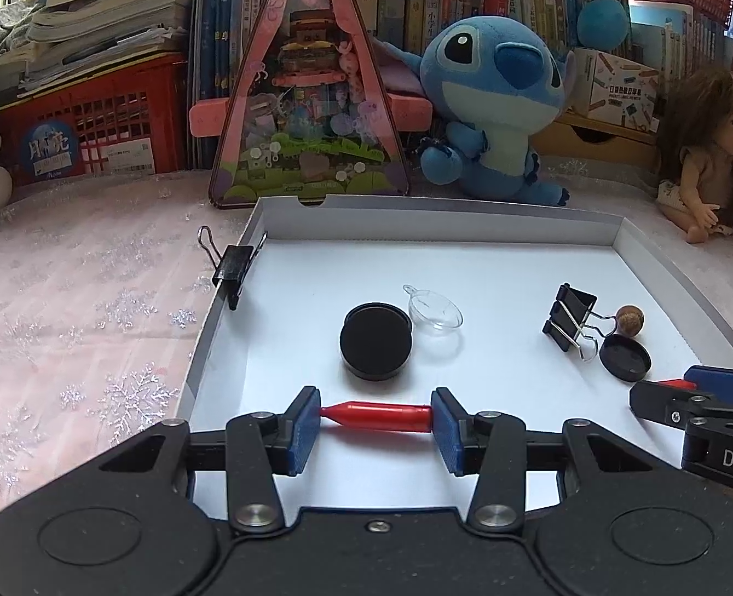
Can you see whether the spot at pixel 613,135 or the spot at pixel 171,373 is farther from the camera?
The spot at pixel 613,135.

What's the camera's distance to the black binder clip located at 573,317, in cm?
20.1 centimetres.

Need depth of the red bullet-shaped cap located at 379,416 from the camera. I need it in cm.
15.9 centimetres.

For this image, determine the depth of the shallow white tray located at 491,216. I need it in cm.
29.8 centimetres.

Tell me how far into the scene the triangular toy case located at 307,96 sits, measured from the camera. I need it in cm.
32.4 centimetres.

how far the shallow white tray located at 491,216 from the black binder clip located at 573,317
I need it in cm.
12.3 centimetres.

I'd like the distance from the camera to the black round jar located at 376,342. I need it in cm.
18.8 centimetres.

